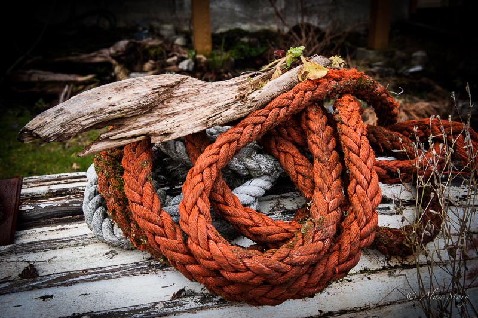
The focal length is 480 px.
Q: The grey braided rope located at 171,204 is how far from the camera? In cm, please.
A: 94.5 centimetres.
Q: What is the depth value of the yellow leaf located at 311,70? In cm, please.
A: 96.6 centimetres.
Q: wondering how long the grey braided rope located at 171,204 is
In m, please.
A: 0.408 metres.
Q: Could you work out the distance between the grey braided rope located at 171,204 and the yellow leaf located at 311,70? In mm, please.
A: 386 millimetres.
